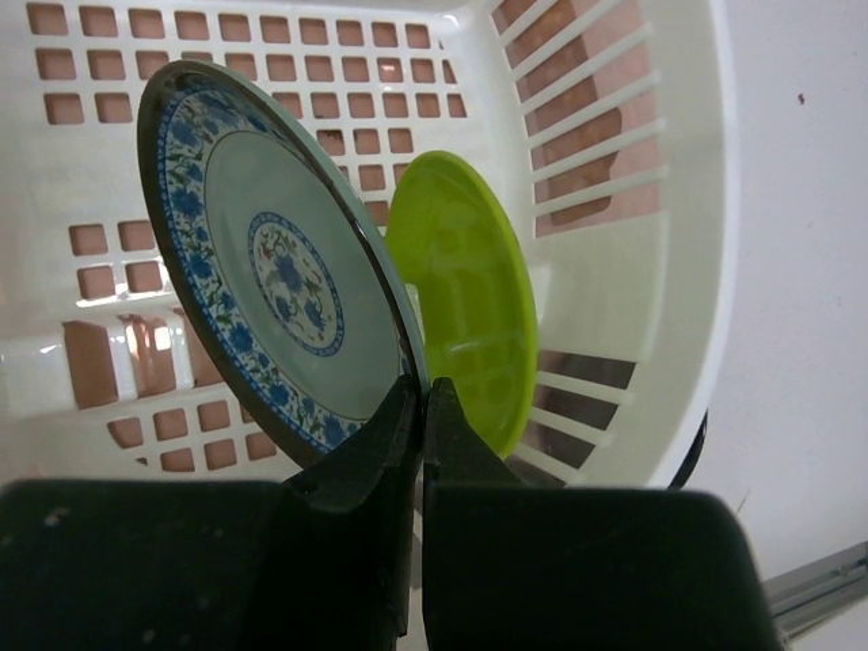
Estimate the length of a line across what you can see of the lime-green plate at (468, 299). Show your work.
Physical size ≈ 13.4 cm
Edge pixels: (423, 153), (518, 442)
Size in pixels = sqrt((518 - 423)^2 + (442 - 153)^2) = 304 px
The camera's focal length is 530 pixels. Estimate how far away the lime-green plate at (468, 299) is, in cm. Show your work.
Distance = focal length * physical size / size in pixels = 530 * 13.4 / 304 = 23.4 cm
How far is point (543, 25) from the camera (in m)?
0.299
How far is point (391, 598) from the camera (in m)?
0.071
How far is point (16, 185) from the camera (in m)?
0.254
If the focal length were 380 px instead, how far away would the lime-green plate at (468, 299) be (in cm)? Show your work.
Distance = focal length * physical size / size in pixels = 380 * 13.4 / 304 = 16.8 cm
